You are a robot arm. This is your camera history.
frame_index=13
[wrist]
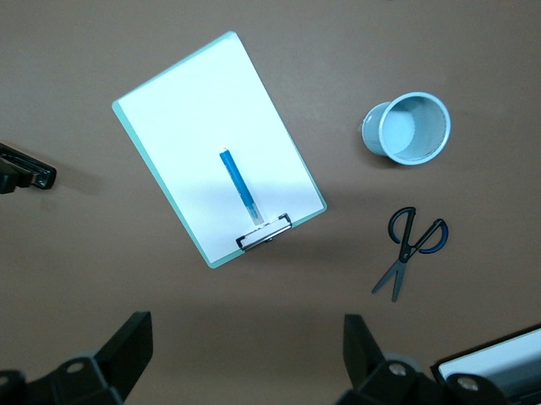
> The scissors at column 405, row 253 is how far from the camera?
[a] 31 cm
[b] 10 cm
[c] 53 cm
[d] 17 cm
c
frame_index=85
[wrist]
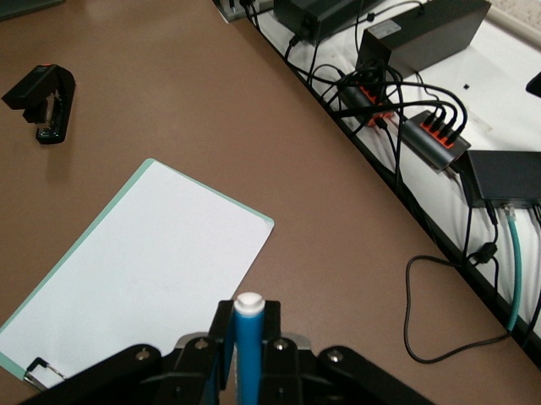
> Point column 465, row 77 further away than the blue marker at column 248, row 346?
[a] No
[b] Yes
b
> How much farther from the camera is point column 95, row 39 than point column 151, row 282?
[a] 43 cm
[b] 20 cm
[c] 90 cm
b
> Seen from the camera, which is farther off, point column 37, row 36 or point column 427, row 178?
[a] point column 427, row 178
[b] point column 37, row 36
b
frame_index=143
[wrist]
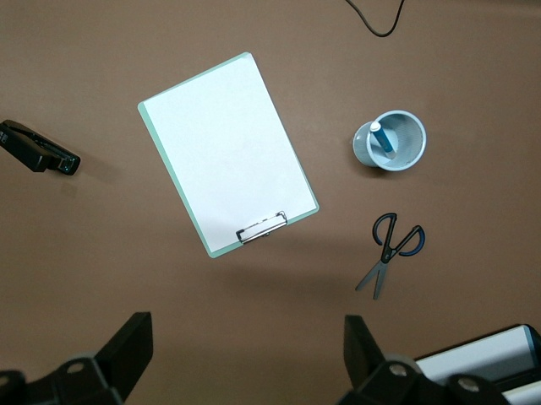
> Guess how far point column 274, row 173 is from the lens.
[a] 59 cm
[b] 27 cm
a
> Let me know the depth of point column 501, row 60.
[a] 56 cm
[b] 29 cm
a
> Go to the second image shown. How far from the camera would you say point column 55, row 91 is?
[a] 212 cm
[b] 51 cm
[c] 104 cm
b
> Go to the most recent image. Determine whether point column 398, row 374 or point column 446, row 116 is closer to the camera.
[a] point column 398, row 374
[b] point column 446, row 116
a
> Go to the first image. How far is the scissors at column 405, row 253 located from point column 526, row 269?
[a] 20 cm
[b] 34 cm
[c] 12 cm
a
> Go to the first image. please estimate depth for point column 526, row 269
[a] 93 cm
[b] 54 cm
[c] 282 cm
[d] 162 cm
b
